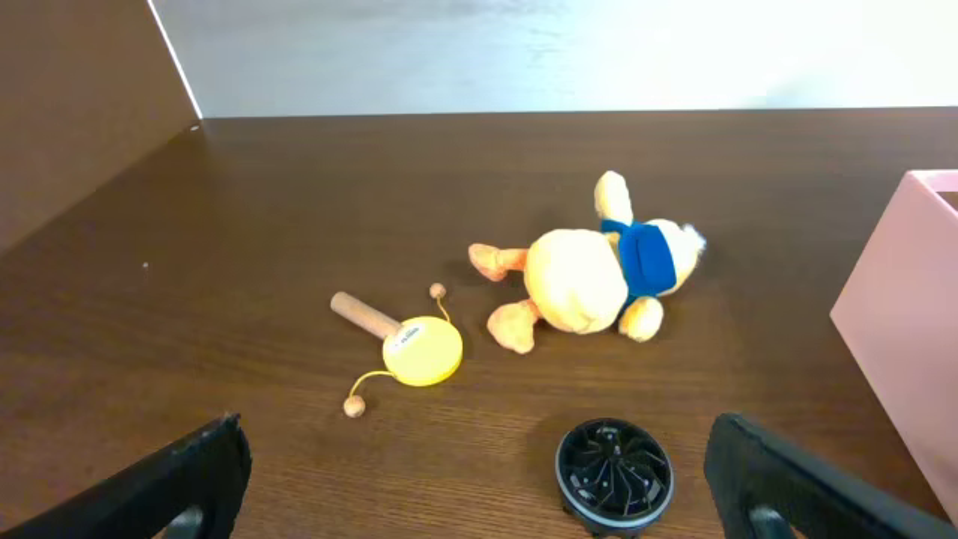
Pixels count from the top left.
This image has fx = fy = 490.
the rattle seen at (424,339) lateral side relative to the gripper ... Left
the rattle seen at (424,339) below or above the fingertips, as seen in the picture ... Above
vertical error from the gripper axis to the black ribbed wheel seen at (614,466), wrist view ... Down 4.1 in
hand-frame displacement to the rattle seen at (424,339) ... Left 1.4 in, down 4.0 in, forward 7.4 in
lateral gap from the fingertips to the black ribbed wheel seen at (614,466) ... Right 2.4 in
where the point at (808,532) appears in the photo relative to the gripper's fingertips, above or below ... Below
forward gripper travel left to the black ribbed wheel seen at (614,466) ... 3.4 in
